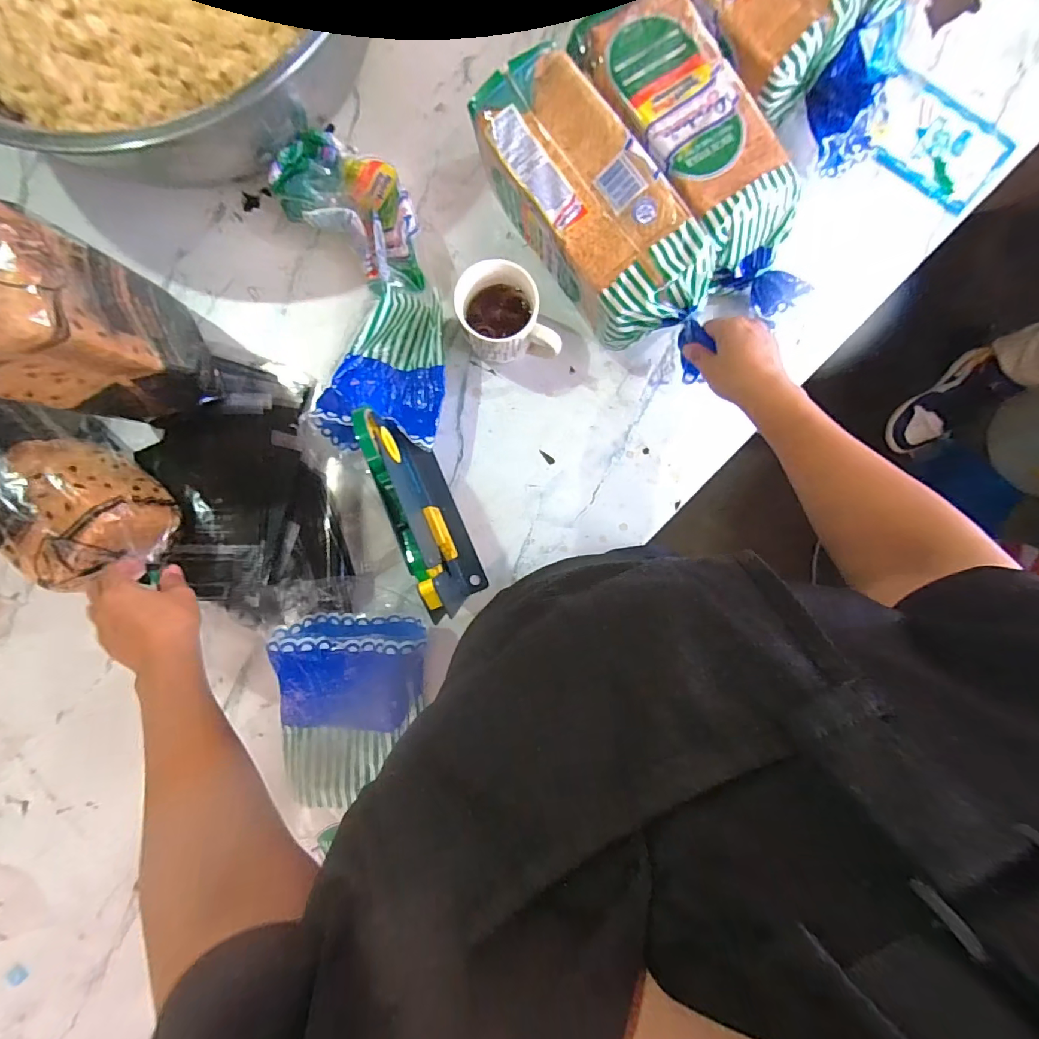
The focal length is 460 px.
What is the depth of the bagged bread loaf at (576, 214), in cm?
50.2
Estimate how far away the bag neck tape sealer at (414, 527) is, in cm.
48.1
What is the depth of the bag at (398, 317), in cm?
53.2
